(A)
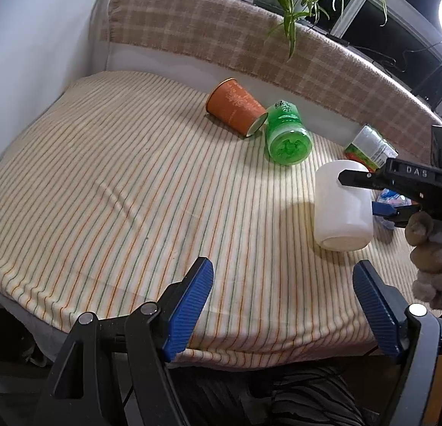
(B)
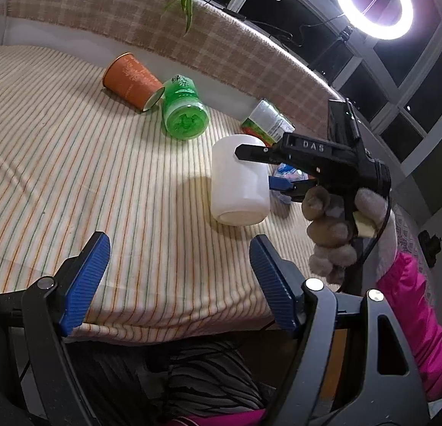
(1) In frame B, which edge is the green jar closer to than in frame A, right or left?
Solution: Left
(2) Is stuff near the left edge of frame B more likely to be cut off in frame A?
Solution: No
